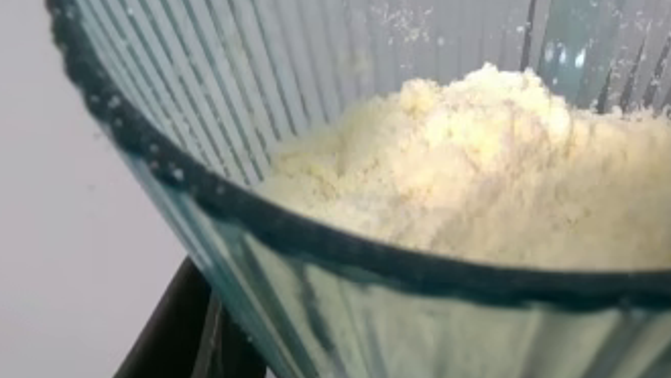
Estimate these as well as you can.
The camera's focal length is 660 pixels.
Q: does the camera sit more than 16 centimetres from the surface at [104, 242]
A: Yes
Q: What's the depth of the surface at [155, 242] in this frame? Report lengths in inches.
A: 14.4 inches.
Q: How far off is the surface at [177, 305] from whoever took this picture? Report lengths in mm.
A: Roughly 95 millimetres from the viewpoint.
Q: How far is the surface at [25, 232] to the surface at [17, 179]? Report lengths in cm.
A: My estimate is 4.1 centimetres.
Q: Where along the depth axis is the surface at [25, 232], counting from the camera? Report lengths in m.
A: The camera is 0.357 metres from the surface at [25, 232].
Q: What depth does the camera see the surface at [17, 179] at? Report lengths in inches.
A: The camera is 12.9 inches from the surface at [17, 179].
